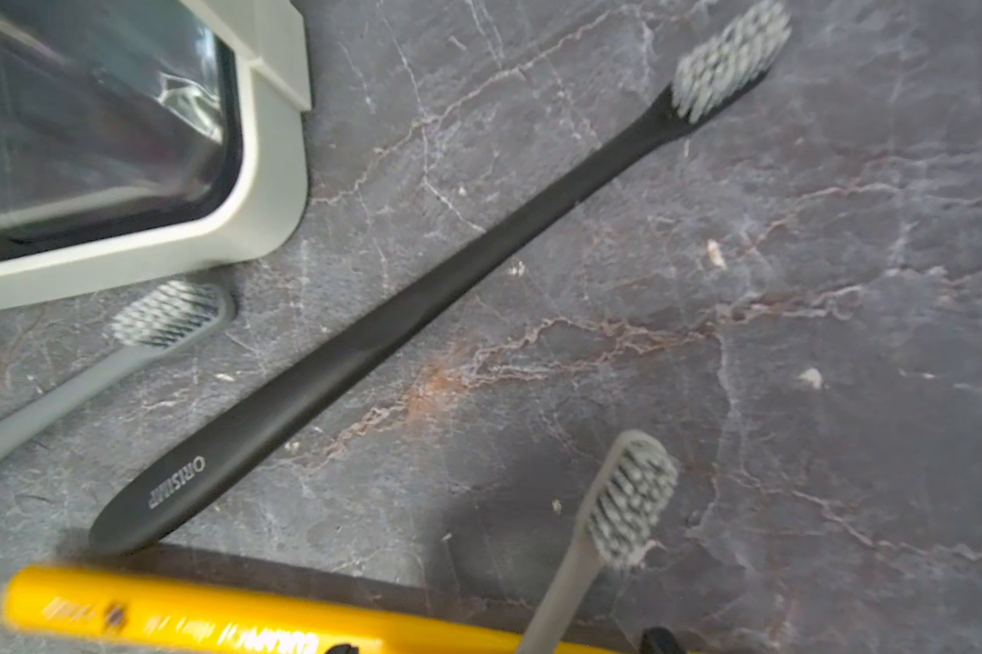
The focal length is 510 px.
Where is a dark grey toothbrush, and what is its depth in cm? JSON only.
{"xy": [727, 65], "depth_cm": 10.3}
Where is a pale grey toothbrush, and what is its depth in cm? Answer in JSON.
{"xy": [183, 310], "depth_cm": 11.3}
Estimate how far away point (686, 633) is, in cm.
10.7
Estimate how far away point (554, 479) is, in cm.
11.2
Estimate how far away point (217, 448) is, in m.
0.12
